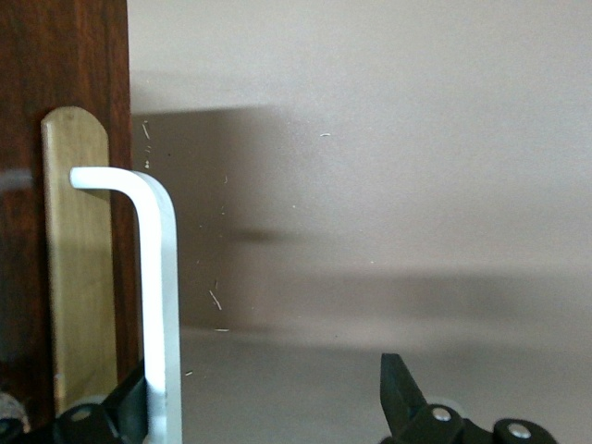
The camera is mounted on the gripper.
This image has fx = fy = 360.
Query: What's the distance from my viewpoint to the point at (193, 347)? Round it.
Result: The depth is 29 cm.
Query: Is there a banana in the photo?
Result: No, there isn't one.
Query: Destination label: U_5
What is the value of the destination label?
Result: The destination label is U_5.
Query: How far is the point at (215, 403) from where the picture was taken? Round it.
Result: Close to 29 cm.
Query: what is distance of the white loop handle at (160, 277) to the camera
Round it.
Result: Its depth is about 12 cm.
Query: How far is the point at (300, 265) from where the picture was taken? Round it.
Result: It's roughly 27 cm from the lens.
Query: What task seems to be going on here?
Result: The gripper seems to be reaching for a handle on a dark wooden panel, perhaps to open or close it.
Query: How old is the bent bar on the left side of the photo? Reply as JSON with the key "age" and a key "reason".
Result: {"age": null, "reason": "The photo can't show how old the bar is."}
